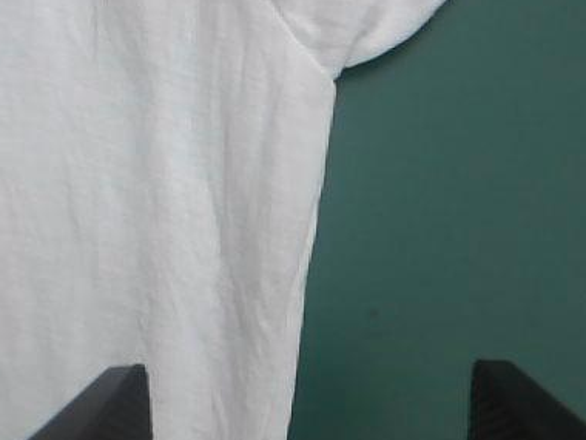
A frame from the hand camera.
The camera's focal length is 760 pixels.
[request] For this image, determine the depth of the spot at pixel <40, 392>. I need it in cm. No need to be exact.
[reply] 24
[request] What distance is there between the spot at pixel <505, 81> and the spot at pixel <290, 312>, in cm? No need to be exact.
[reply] 12
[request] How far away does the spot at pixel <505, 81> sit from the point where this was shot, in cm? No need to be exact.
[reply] 28
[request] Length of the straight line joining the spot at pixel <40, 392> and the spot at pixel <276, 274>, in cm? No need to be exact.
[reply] 8
